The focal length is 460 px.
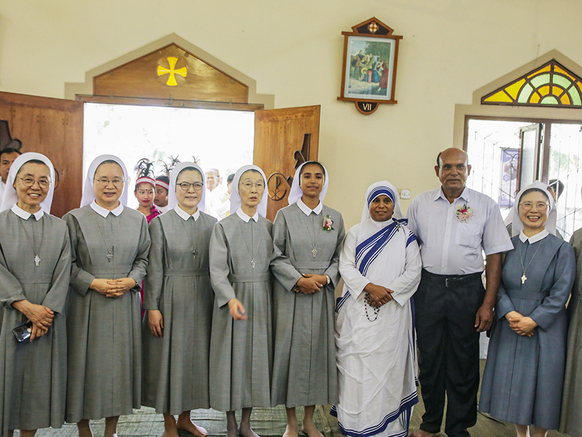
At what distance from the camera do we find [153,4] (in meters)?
5.31

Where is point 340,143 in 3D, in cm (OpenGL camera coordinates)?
(59, 90, -555)

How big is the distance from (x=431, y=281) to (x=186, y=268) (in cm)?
175

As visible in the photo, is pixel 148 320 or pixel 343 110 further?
pixel 343 110

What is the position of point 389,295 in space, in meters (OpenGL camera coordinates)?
(0.67, -0.52, -3.15)

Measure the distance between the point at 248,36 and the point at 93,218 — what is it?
3.31 metres

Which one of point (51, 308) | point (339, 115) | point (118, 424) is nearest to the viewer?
point (51, 308)

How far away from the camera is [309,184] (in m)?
3.37

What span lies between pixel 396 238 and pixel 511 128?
3.49 meters

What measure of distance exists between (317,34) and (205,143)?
8.89 ft

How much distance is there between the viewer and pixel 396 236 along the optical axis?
3.32 metres

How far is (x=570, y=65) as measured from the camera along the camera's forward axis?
5.67 meters

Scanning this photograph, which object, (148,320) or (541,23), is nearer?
(148,320)

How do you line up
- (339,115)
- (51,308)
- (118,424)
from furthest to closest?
(339,115)
(118,424)
(51,308)

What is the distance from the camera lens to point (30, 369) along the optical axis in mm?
2795

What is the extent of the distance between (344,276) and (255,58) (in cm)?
325

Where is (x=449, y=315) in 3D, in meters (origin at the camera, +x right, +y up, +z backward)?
(1.14, -0.70, -3.34)

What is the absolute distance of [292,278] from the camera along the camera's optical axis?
3156 millimetres

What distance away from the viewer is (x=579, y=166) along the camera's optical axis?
5888 millimetres

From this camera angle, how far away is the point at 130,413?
2.97 meters

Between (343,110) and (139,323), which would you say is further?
(343,110)

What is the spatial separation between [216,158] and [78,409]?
5.07 metres

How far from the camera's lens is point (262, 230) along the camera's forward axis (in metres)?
3.30
